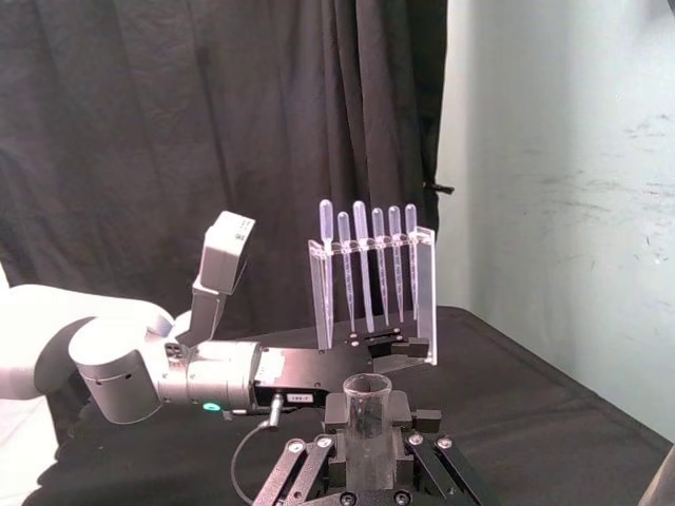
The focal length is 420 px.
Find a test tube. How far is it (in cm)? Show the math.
Pixel: (366, 402)
Edge pixels: (345, 434), (392, 433)
Apparent span = sqrt((392 - 345)^2 + (434 - 433)^2) = 47 px
Physical span ≈ 1.7 cm
Distance from the camera = focal length * physical span / apparent span = 420 * 1.7 / 47 = 15.2 cm
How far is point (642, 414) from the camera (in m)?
0.76
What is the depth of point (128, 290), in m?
1.17
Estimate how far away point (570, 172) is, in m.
0.85
